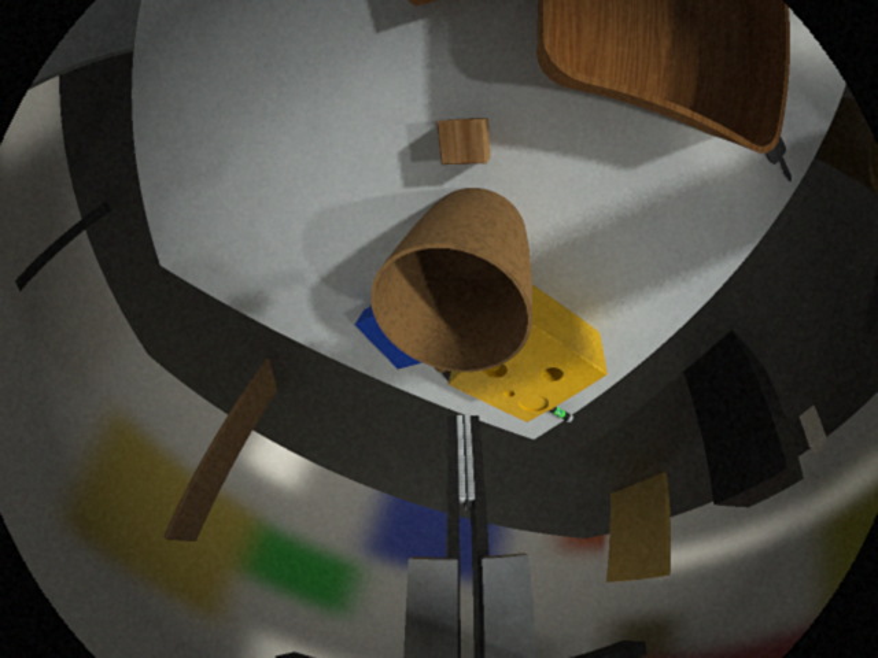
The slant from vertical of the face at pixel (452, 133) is 90°.
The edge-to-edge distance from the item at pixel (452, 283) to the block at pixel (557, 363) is 9 millimetres.
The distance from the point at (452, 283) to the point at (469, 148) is 109 millimetres.
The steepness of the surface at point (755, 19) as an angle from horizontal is 90°.
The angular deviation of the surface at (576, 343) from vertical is 0°.
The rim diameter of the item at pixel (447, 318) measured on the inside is 81 millimetres.
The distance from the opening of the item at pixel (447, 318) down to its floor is 94 millimetres.
